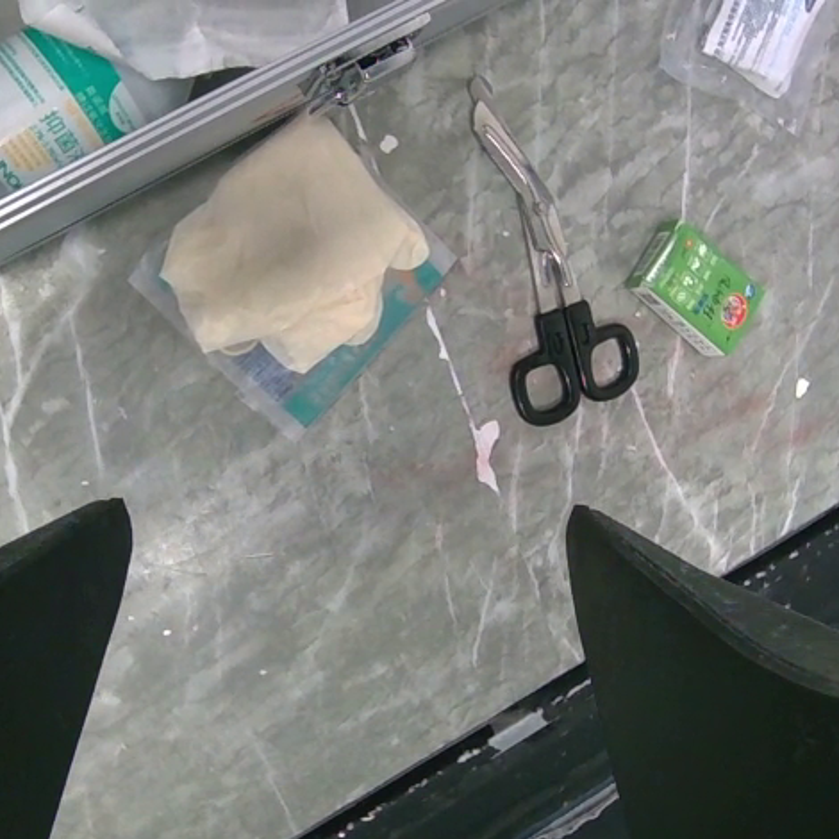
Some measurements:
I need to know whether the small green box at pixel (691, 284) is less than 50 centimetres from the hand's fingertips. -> Yes
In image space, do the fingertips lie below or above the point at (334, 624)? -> In the camera image, the fingertips are above the point at (334, 624).
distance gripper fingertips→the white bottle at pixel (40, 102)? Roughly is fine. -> It's 15 centimetres.
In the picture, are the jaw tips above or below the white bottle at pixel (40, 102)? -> The jaw tips appear below the white bottle at pixel (40, 102) in the picture.
